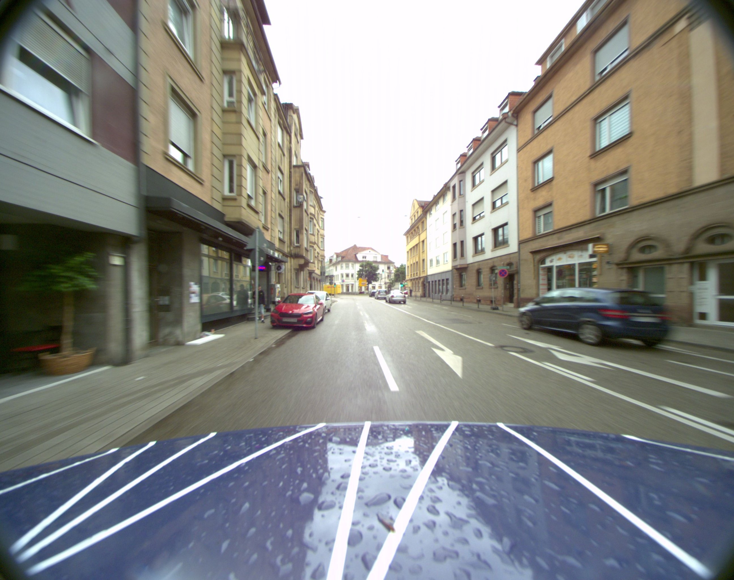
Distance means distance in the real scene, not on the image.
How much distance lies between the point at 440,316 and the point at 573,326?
25.1 ft

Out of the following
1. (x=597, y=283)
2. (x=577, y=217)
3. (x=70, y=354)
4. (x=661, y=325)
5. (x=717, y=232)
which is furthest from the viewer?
(x=577, y=217)

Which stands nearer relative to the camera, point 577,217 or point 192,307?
point 192,307

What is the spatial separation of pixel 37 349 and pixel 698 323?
12.9m

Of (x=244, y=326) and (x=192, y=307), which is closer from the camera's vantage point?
(x=192, y=307)

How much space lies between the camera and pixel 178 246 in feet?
23.3

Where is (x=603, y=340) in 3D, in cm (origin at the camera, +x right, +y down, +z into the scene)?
(599, 122, 656)

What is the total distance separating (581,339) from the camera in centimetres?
724

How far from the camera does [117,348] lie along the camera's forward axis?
528cm

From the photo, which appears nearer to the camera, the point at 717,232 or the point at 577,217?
the point at 717,232

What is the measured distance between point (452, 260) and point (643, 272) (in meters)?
20.5

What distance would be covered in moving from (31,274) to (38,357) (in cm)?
160

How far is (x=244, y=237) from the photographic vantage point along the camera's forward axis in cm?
1132

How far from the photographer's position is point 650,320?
18.2 ft

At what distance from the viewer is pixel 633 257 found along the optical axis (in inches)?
434

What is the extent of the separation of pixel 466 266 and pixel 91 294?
89.1 feet

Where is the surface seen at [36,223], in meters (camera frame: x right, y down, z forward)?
(-4.82, -1.00, 3.74)

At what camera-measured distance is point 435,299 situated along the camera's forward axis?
1413 inches

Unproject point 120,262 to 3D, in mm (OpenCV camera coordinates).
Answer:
(-5108, -628, 5308)

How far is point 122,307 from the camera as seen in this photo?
5.34 meters

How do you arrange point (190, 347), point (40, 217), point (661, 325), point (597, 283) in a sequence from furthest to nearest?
point (597, 283) > point (190, 347) > point (661, 325) > point (40, 217)

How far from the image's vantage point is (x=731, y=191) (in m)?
8.17

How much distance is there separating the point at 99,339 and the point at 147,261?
261cm
